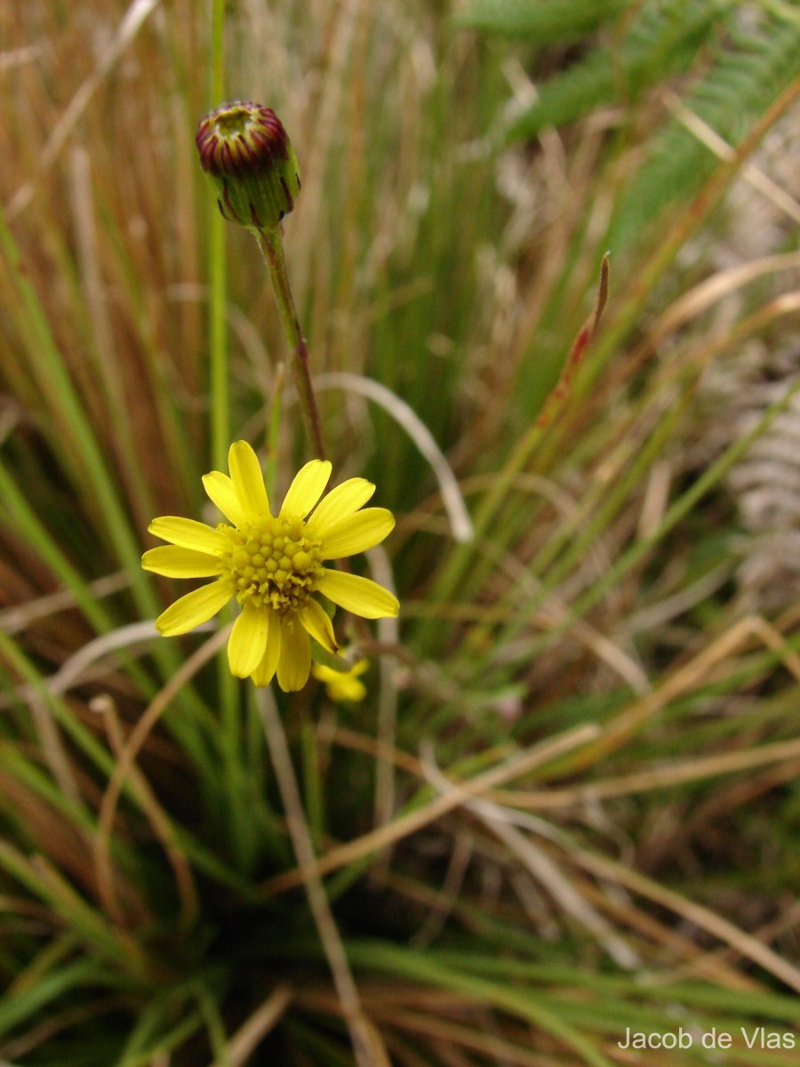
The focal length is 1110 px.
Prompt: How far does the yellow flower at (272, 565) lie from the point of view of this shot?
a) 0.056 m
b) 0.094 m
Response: b) 0.094 m

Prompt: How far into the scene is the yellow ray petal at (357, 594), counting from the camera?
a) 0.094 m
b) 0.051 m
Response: a) 0.094 m

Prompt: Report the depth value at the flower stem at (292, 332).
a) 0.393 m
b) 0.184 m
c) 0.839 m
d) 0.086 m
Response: d) 0.086 m

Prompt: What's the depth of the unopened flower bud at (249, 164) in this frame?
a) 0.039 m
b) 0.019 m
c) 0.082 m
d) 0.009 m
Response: c) 0.082 m

